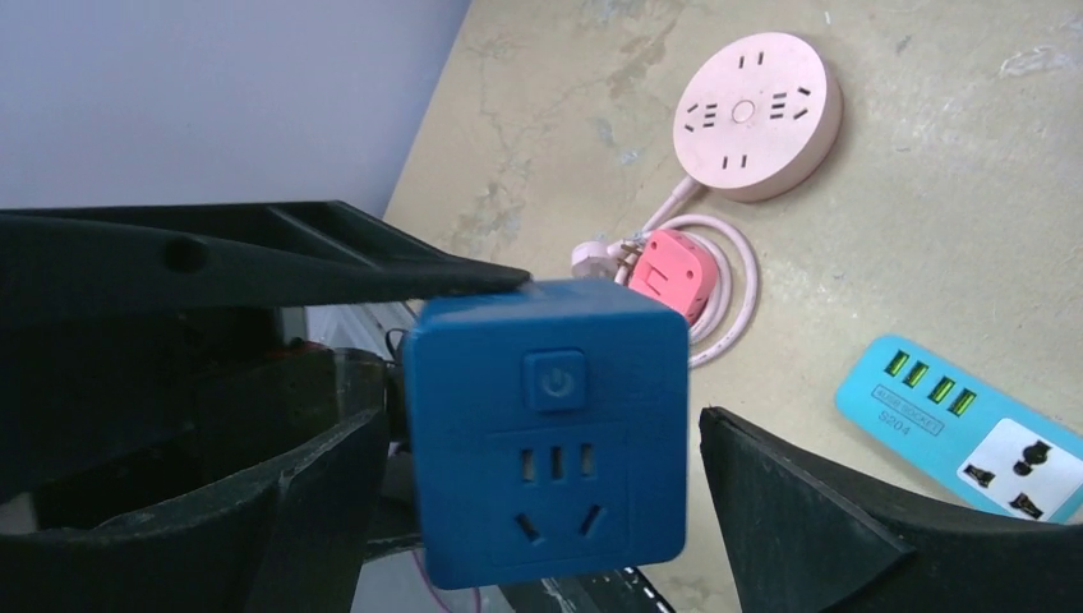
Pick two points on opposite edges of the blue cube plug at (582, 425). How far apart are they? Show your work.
True size ≈ 5.6 cm
Edges: (411, 444), (686, 415)
Size in pixels = √((686 - 411)² + (444 - 415)²) = 277 px
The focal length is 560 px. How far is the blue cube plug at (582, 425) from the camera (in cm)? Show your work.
Distance from the camera = focal length · true size / size in pixels = 560 · 5.6 / 277 = 11.3 cm
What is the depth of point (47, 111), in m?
0.490
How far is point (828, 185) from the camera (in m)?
0.334
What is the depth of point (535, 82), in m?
0.531
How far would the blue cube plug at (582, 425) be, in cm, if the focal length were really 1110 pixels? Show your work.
Distance from the camera = focal length · true size / size in pixels = 1110 · 5.6 / 277 = 22.4 cm
